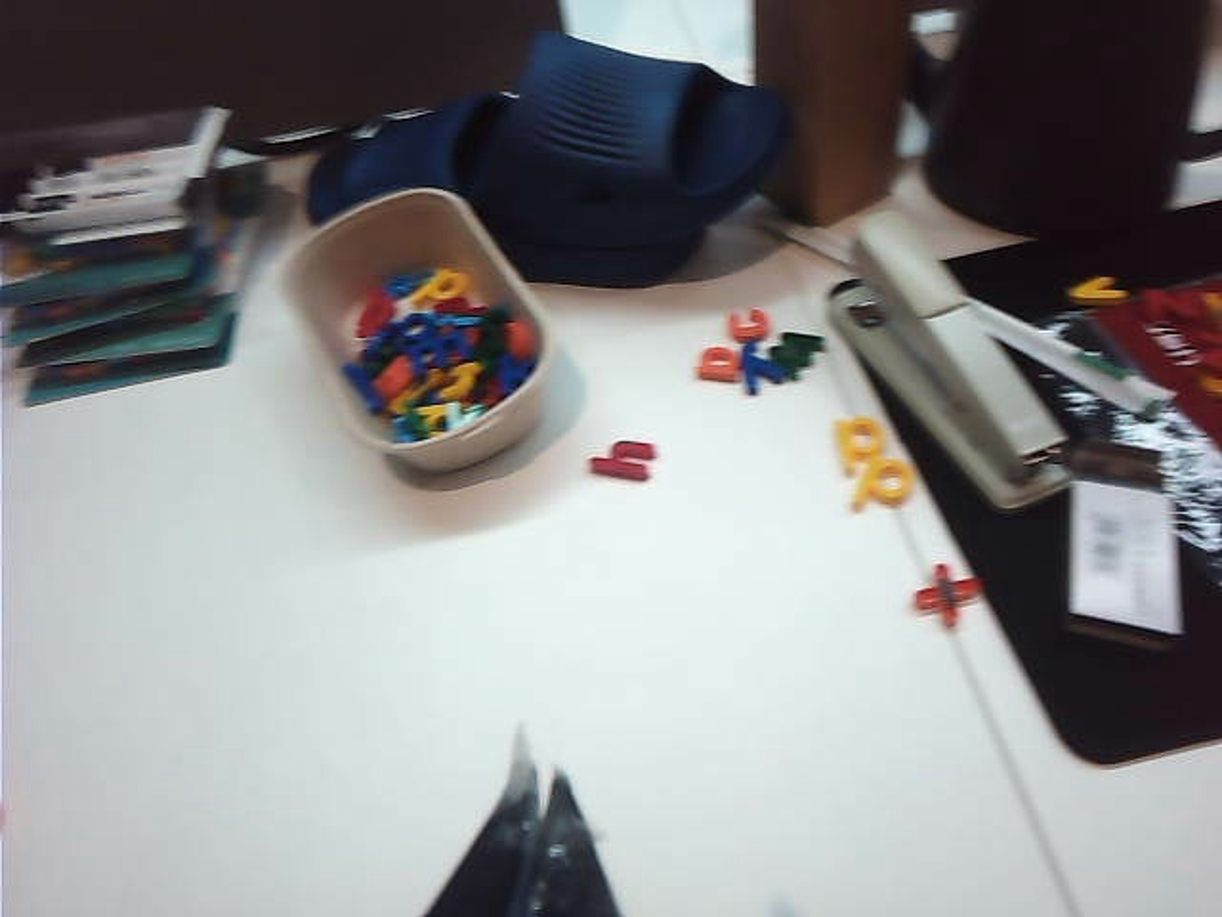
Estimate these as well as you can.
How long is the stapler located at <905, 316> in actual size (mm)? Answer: 151
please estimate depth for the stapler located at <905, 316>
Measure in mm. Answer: 422
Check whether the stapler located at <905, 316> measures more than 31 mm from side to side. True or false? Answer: true
